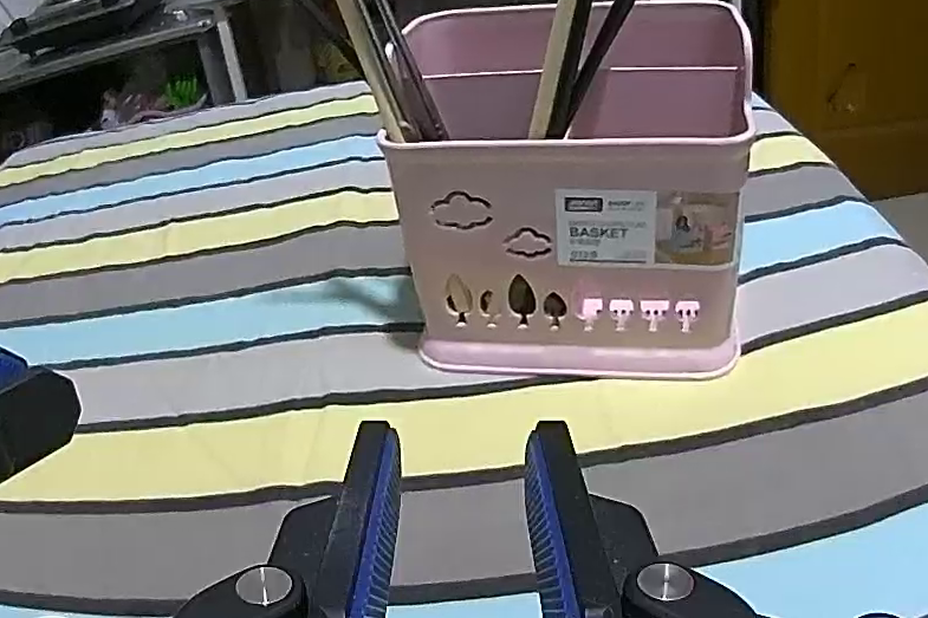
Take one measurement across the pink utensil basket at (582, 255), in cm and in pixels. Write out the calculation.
True size ≈ 13.5 cm
Opposite edges: (394, 188), (742, 188)
Size in the image = 742 − 394 = 348 px
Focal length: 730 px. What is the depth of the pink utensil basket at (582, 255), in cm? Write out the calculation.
Distance from the camera = focal length × true size ÷ size in the image = 730 × 13.5 ÷ 348 = 28.3 cm
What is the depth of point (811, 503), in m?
0.23
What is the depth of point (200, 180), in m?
0.55
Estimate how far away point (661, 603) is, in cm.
7.3
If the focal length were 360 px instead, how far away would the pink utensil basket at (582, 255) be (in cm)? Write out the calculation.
Distance from the camera = focal length × true size ÷ size in the image = 360 × 13.5 ÷ 348 = 14.0 cm
